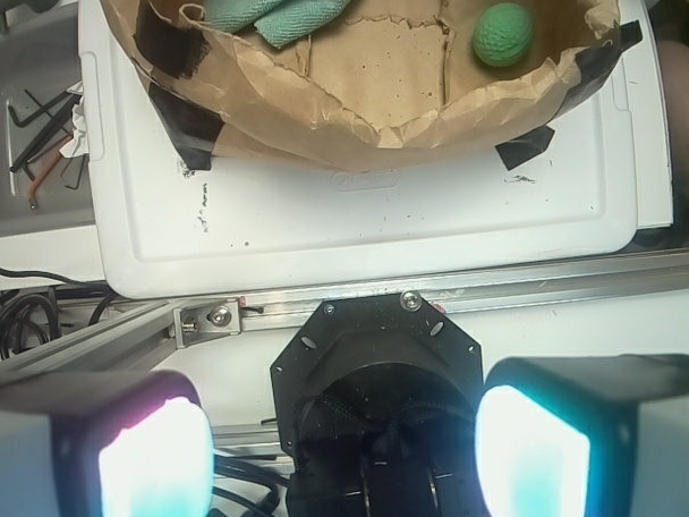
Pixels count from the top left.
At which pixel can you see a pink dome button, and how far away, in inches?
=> Not found
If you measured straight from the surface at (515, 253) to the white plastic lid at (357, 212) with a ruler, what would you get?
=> 4.4 inches
